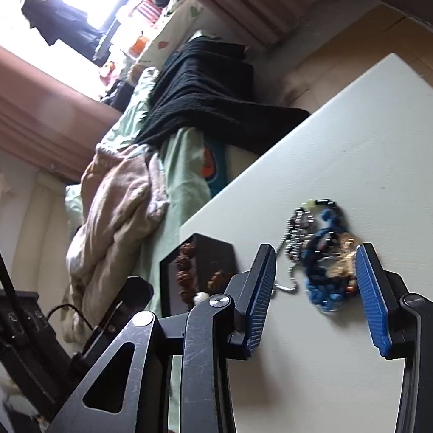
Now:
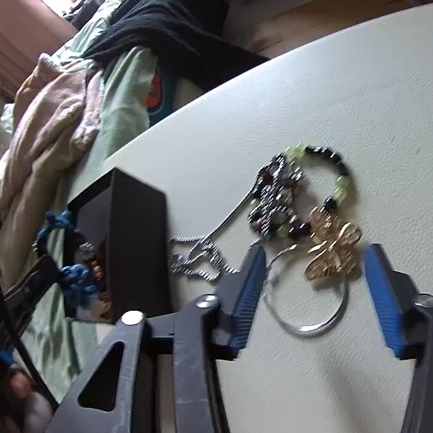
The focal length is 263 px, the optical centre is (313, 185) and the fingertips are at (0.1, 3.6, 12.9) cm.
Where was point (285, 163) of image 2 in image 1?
[303, 212]
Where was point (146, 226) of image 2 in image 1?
[222, 269]
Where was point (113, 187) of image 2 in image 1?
[195, 248]
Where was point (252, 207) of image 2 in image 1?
[287, 246]
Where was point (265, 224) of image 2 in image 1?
[295, 254]
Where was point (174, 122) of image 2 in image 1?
[230, 191]
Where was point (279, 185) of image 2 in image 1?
[301, 228]
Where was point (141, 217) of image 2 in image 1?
[218, 264]
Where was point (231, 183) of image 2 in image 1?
[274, 231]
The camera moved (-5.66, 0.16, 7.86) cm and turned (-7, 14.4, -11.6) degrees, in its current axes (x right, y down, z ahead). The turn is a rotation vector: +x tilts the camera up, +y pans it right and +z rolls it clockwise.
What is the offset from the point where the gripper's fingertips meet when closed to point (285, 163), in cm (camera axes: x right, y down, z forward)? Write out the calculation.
Same point in image 1: (303, 212)
Lens distortion: small
Without the rotation = (303, 212) rotated by (7, -14.4, 11.6) degrees = (233, 171)
Shift in x = 233 - 285 = -52 px
Pixels from centre = 233 - 313 = -80 px
Depth = (focal length * move right - pixels from centre * move ahead) / shift = (263 * (-5.66) - (-80) * 7.86) / (-52) = (-1488.58 - (-628.8)) / (-52) = -859.78 / (-52) = 16.5 cm
Right of the camera = (x - centre x) * depth / focal length = (285 - 313) * 16.5 / 263 = -1.8 cm
Down from the camera = (y - centre y) * depth / focal length = (163 - 185) * 16.5 / 263 = -1.4 cm
From the fingertips = (right, down, depth) - fingertips = (-1.8, -1.4, 16.5) - (0.1, 3.6, 12.9) = (-1.9, -5.0, 3.6) cm
Is that point where the fingertips would close? no
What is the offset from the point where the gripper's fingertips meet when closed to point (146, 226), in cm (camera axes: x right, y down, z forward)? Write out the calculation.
Same point in image 1: (222, 269)
Lens distortion: too large to triangulate
Estimated depth: about 17.0 cm
Right of the camera: about -12.8 cm
Down from the camera: about 3.2 cm
From the fingertips = (right, down, depth) - fingertips = (-12.8, 3.2, 17.0) - (0.1, 3.6, 12.9) = (-12.9, -0.4, 4.1) cm
Is that point where the fingertips would close? no
